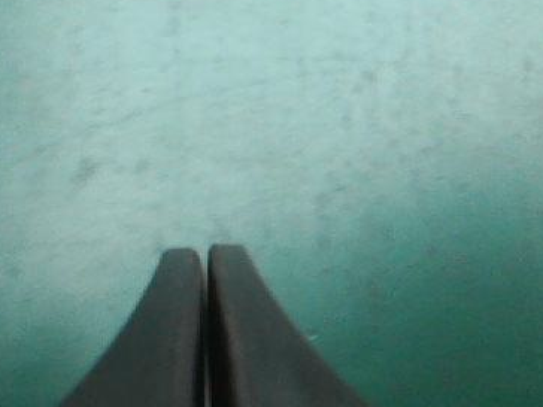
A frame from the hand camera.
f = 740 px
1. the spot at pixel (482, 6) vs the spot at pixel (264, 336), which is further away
The spot at pixel (482, 6).
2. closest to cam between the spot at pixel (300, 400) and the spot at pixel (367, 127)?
The spot at pixel (300, 400).
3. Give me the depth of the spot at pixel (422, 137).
30.0 cm.
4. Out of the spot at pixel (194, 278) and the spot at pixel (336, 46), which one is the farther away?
The spot at pixel (336, 46).
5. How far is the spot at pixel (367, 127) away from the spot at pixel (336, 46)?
3.4 cm.
